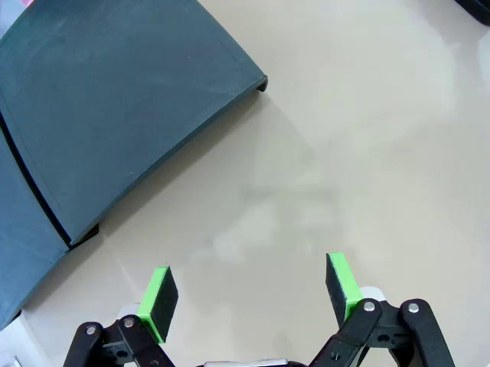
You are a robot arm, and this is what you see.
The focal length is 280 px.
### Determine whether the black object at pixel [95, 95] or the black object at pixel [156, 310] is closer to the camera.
black object at pixel [156, 310]

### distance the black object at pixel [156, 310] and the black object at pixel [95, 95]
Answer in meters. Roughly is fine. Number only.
0.18

